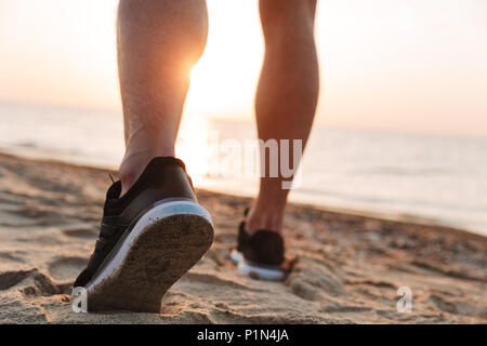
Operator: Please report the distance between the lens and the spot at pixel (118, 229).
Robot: Close to 94.2 cm.
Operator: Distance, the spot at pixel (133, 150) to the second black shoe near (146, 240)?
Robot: Close to 13.6 cm.
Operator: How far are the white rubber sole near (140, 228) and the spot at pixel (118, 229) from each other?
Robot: Somewhere around 6.2 cm.
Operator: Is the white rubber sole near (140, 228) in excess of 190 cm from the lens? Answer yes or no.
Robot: no
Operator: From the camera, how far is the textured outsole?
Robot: Its depth is about 91.5 cm.
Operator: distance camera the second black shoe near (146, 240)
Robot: Somewhere near 89.2 cm.
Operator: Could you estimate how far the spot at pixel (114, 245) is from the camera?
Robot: 93.9 cm, roughly.
